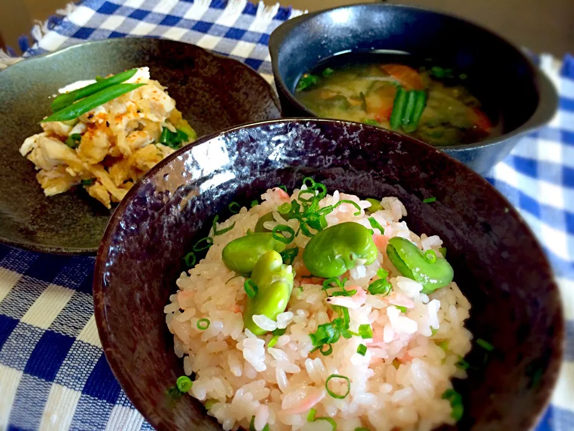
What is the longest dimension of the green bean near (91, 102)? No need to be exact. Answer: Probably 5 centimetres.
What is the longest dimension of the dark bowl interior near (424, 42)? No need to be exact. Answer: Probably 13 centimetres.
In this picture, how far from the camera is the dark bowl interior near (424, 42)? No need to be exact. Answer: Maybe 32 centimetres.
